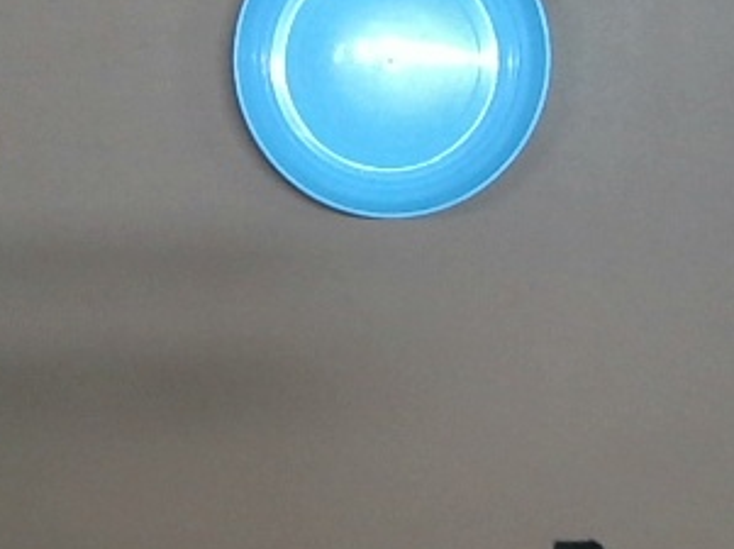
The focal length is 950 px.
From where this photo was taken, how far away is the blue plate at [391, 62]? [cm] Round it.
roughly 60 centimeters
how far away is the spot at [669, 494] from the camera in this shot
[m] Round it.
roughly 0.66 meters
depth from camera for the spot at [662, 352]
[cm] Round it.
roughly 64 centimeters
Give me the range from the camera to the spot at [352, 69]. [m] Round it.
roughly 0.60 meters
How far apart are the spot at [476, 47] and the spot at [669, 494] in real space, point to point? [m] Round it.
roughly 0.33 meters
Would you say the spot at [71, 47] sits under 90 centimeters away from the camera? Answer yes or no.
yes
